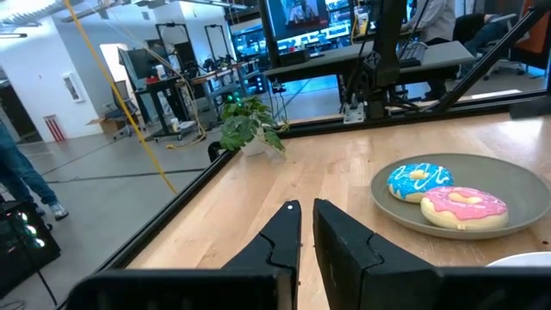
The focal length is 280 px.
Q: Would the gripper still be short of the tiny whitish-pink donut seen at 491,206 after advancing 30 centimetres in the direction it points?
A: No.
Q: Would the gripper still be short of the grey plate seen at 485,173 after advancing 40 centimetres in the direction it points?
A: No.
Q: Would the gripper still be short of the tiny blue donut seen at 416,177 after advancing 10 centimetres in the direction it points?
A: Yes.
Q: What lateral correction lines the TCP up with the tiny whitish-pink donut seen at 491,206? Tell me briefly.
A: 21.5 centimetres right.
